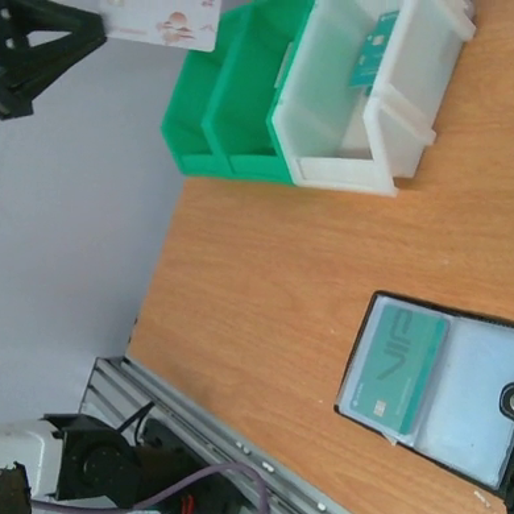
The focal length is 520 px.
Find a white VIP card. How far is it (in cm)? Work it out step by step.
Position in the image: (169, 23)
Endpoints: (107, 25), (216, 25)
Apparent size = 216 - 107 = 109 px
Real size ≈ 7.8 cm
Depth = focal length × real size / apparent size = 520 × 7.8 / 109 = 37.2 cm
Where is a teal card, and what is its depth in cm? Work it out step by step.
Position in the image: (409, 336)
Endpoints: (377, 420), (415, 311)
Apparent size = √((415 - 377)² + (420 - 311)²) = 115 px
Real size ≈ 8.4 cm
Depth = focal length × real size / apparent size = 520 × 8.4 / 115 = 38.0 cm
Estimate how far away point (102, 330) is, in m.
0.794
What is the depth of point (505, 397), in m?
0.298
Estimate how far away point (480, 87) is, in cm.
39.4
